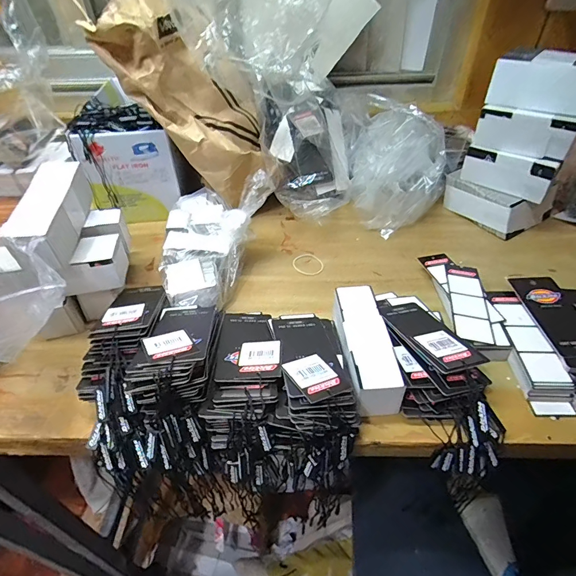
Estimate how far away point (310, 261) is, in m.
0.48
